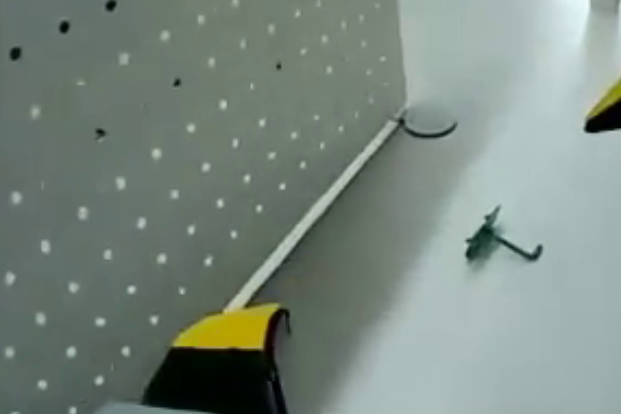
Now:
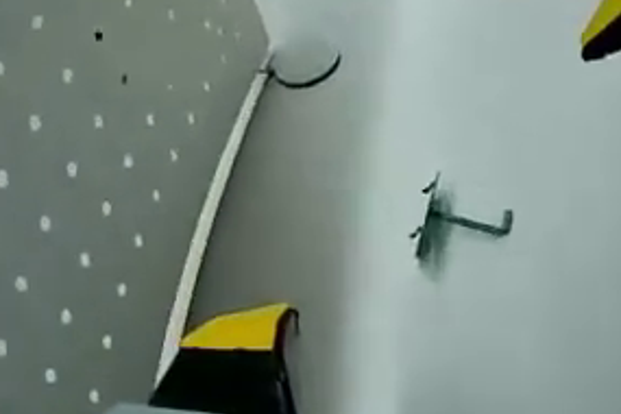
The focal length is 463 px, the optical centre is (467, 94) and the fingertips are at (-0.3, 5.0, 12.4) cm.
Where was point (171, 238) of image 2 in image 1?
[268, 232]
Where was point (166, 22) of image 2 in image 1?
[322, 55]
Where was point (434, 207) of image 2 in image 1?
[489, 228]
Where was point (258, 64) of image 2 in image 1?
[393, 113]
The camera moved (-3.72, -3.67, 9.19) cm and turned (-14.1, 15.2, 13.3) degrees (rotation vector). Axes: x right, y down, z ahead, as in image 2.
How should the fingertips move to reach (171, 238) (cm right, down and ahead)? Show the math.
Match in image 1: (268, 232)
Lens distortion: too large to triangulate
Depth by eye: about 18.9 cm
Right of the camera: about -14.8 cm
Down from the camera: about 7.2 cm
From the fingertips = (right, down, depth) - fingertips = (-14.8, 7.2, 18.9) - (-0.3, 5.0, 12.4) = (-14.5, 2.2, 6.5) cm
Is that point where the fingertips would close? no
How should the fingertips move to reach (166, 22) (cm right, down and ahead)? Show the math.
Match in image 1: (322, 55)
Lens distortion: too large to triangulate
Depth by eye: about 20.0 cm
Right of the camera: about -15.5 cm
Down from the camera: about -3.7 cm
From the fingertips = (right, down, depth) - fingertips = (-15.5, -3.7, 20.0) - (-0.3, 5.0, 12.4) = (-15.2, -8.7, 7.6) cm
Is that point where the fingertips would close? no
